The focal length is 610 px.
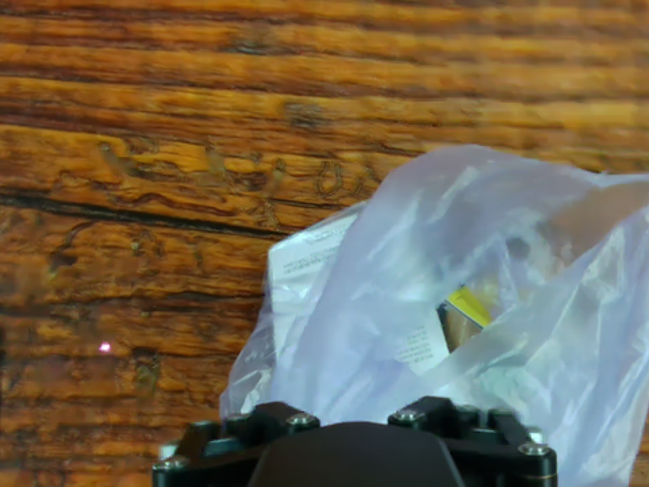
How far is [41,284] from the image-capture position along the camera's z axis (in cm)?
45.8

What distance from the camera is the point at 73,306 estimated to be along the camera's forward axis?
1.495 feet

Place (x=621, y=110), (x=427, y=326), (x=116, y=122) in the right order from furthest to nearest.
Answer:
(x=116, y=122) > (x=621, y=110) > (x=427, y=326)

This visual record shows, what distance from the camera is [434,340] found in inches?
14.92

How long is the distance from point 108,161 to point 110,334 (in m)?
0.13

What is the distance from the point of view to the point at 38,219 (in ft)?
1.51

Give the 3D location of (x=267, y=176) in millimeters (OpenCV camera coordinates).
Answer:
(-42, -49, 449)

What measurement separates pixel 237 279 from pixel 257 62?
159mm

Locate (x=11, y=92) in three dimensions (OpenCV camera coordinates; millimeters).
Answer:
(-230, -111, 467)

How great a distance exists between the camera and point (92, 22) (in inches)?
18.32

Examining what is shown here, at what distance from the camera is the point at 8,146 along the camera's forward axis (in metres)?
0.47

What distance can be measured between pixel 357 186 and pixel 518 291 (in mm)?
139

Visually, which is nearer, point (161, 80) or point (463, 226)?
point (463, 226)

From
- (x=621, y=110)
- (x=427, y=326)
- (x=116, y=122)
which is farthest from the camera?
(x=116, y=122)

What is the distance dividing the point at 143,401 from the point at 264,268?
12.9 cm

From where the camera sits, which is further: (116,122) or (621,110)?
(116,122)

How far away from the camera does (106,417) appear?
1.475 ft

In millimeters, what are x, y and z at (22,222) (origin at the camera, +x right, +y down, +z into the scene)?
(-221, -15, 462)

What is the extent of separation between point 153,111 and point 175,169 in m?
0.05

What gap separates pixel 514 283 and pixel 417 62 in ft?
0.58

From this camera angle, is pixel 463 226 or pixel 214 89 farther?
pixel 214 89

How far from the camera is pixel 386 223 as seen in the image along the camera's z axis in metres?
0.39

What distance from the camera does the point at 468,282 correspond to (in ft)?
1.26
